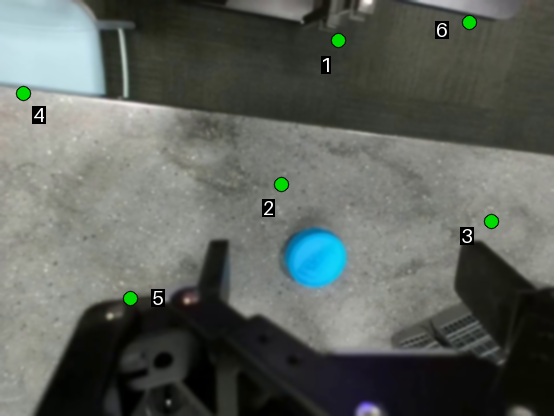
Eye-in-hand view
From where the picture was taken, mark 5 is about 498 mm away.
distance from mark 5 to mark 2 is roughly 225 mm
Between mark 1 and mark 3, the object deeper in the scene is mark 1.
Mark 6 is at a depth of 1437 mm.
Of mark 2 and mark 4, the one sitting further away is mark 2.
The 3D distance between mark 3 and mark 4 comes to 581 mm.
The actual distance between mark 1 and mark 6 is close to 462 mm.
